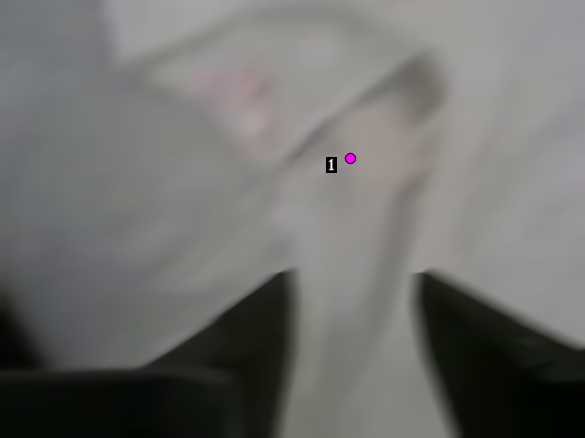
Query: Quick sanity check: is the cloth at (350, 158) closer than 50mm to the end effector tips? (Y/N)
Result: N
